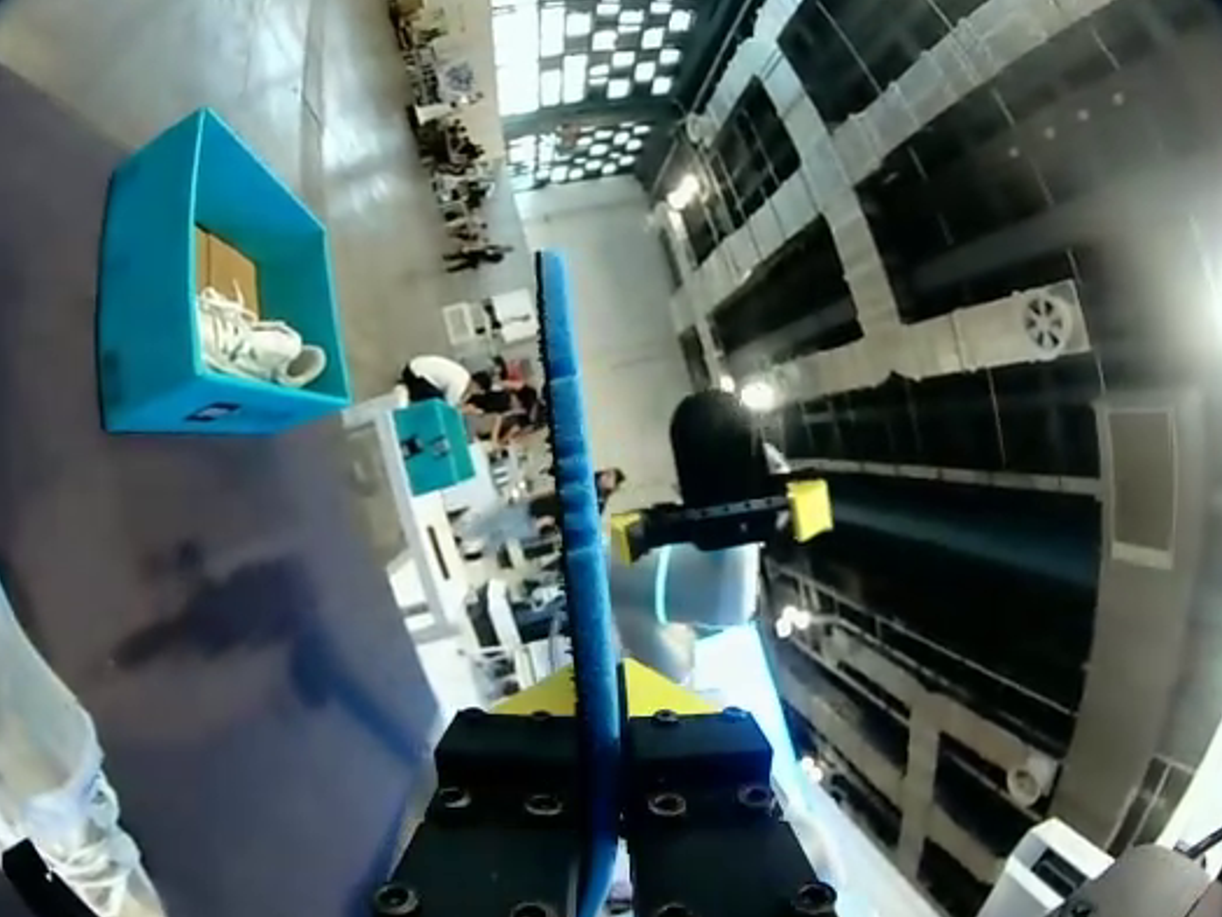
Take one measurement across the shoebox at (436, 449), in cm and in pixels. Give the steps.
Real size ≈ 28.2 cm
Edges: (425, 401), (446, 487)
Size in the image = √((446 - 425)² + (487 - 401)²) = 89 px
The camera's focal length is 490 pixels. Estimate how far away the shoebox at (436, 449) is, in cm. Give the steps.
Depth = focal length × real size / size in the image = 490 × 28.2 / 89 = 155.3 cm
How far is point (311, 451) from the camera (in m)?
0.738
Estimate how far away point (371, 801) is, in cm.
54.2
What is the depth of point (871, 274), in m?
5.345
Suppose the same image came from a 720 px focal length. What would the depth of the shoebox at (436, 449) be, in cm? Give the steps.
Depth = focal length × real size / size in the image = 720 × 28.2 / 89 = 228.1 cm
